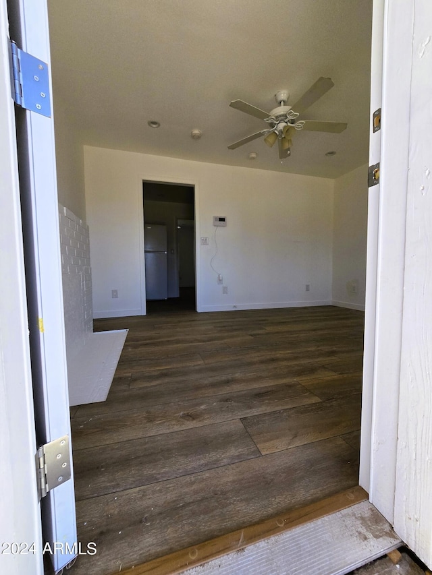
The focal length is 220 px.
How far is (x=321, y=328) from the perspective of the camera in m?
2.53

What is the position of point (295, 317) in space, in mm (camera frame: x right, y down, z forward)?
(1134, 431, 3115)

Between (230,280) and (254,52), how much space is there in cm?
262

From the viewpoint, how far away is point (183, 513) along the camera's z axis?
59cm

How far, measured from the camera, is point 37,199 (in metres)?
0.44

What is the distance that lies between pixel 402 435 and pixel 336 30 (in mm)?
2299

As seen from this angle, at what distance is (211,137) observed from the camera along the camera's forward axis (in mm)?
2721

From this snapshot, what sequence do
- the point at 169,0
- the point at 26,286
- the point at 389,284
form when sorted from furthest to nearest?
1. the point at 169,0
2. the point at 389,284
3. the point at 26,286

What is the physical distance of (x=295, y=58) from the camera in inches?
65.6

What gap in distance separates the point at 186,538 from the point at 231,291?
3.24 meters

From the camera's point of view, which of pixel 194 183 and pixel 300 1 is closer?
pixel 300 1

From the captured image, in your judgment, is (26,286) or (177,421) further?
(177,421)

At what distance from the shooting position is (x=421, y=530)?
1.61ft

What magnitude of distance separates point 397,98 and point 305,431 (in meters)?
1.11

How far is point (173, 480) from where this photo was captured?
2.26 feet

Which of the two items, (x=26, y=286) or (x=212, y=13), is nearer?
(x=26, y=286)

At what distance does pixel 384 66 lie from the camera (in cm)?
53

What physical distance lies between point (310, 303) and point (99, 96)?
13.4ft

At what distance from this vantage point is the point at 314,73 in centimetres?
180

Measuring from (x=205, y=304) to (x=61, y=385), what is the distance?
10.2 feet

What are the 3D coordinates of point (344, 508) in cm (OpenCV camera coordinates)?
(35, 60, 59)

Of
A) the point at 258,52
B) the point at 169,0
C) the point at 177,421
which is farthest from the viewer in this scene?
the point at 258,52

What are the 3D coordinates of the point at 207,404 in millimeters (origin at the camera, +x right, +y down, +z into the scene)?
(-42, 583, 1097)
